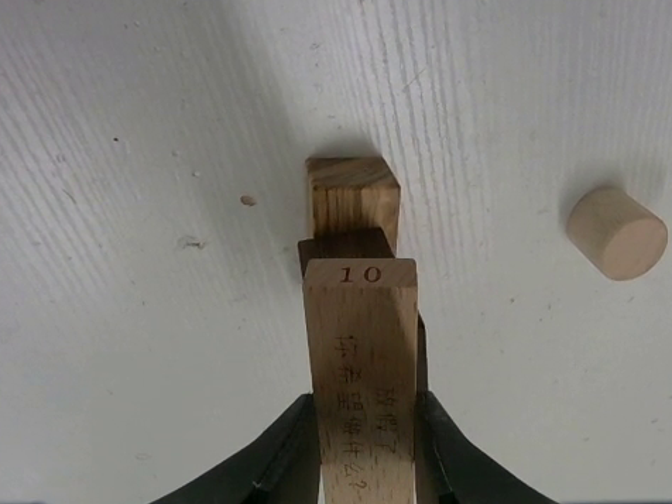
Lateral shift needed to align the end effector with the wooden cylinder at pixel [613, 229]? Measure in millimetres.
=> Right: 92 mm
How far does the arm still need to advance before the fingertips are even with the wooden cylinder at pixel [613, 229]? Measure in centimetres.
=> Approximately 8.5 cm
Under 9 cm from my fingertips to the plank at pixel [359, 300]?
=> Yes
